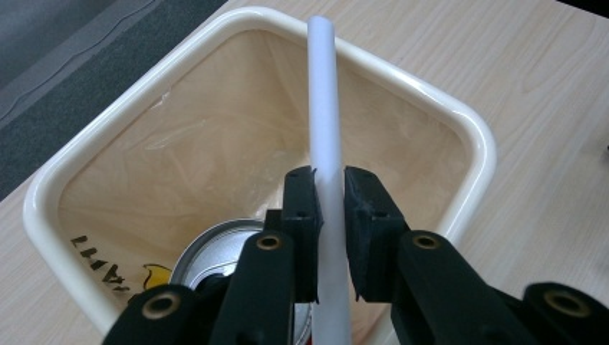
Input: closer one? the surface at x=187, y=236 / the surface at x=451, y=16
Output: surface at x=187, y=236
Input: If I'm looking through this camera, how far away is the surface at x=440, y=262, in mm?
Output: 64
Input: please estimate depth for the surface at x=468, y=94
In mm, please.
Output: 301
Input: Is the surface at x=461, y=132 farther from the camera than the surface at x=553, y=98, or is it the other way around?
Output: surface at x=553, y=98
